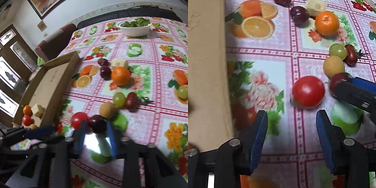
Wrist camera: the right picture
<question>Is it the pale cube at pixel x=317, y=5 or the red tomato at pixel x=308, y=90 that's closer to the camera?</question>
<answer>The red tomato is the nearer one.</answer>
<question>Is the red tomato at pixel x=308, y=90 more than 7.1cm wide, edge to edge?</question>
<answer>no</answer>
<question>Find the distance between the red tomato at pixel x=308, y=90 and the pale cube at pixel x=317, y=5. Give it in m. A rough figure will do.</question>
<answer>They're about 0.14m apart.</answer>
